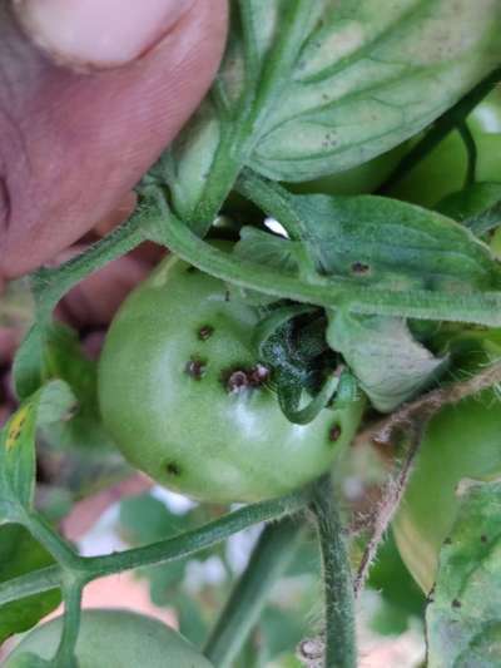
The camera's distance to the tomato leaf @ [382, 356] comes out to 21.2 centimetres.
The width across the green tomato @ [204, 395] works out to 3.9 centimetres.
